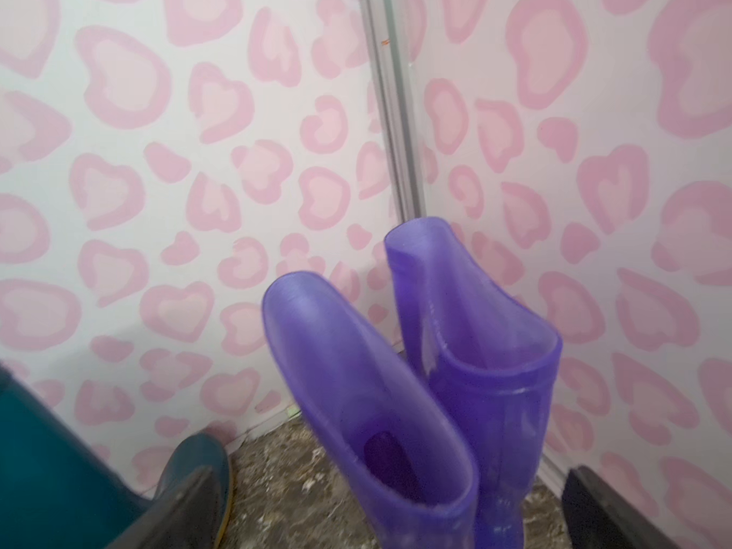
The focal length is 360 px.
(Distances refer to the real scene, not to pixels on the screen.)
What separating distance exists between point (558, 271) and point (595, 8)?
0.620 ft

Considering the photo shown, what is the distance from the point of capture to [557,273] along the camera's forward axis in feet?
1.08

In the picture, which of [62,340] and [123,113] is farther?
[62,340]

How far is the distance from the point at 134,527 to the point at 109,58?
369mm

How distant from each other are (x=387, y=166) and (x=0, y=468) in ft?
1.37

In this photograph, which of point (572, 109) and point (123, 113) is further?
point (123, 113)

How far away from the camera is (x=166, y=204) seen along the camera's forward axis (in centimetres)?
37.8

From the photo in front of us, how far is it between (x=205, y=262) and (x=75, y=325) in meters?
0.13

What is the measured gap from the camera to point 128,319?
15.81 inches

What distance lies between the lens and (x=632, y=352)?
0.942ft

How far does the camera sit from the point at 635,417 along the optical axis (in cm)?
30.9

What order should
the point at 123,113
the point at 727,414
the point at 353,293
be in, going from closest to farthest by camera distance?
the point at 727,414, the point at 123,113, the point at 353,293

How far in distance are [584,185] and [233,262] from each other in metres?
0.36

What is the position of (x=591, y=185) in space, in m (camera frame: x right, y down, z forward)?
(0.173, -0.063, 0.265)

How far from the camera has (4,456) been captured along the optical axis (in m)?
0.23

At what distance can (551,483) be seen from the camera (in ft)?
1.18

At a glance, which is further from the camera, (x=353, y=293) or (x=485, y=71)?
(x=353, y=293)

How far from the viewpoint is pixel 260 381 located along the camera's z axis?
50.4 cm

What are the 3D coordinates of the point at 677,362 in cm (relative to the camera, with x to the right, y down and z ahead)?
(23.6, 6.2, 25.6)

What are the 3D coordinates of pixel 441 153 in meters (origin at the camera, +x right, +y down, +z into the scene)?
(0.089, -0.129, 0.413)

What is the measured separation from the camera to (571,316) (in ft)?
1.09

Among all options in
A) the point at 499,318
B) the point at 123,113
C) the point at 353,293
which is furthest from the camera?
the point at 353,293

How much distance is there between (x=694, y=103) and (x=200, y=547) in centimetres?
29.0
